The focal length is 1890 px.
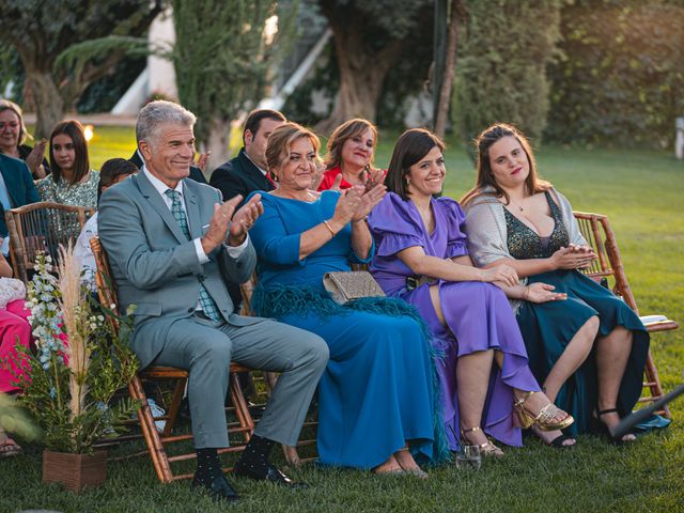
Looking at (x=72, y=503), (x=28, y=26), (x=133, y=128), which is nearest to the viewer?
(x=72, y=503)

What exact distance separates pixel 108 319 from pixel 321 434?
1.20 m

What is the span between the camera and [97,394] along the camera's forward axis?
7.82 meters

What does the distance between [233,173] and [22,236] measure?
137 cm

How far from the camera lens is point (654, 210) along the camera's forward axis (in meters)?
28.3

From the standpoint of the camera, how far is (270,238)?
29.5 ft

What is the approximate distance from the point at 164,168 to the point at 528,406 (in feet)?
7.13

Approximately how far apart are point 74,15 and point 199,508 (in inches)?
1127

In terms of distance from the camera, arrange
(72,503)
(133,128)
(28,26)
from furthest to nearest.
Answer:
(133,128) > (28,26) > (72,503)

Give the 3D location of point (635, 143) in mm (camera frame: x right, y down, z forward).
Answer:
(7666, -2946, 49372)

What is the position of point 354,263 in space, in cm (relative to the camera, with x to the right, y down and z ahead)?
(6, 4, 974)

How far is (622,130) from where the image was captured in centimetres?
4912

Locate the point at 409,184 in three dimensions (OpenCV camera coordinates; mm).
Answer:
(354, -377, 9866)

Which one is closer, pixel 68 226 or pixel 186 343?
pixel 186 343

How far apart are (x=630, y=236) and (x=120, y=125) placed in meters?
21.4

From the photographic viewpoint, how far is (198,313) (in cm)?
838

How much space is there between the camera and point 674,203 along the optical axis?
29725mm

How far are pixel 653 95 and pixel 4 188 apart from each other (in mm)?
38501

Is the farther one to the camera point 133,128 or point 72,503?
point 133,128

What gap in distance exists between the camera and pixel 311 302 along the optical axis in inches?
349

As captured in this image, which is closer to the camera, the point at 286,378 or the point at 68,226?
the point at 286,378

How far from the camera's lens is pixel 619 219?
26.2 metres

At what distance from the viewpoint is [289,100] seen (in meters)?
50.4
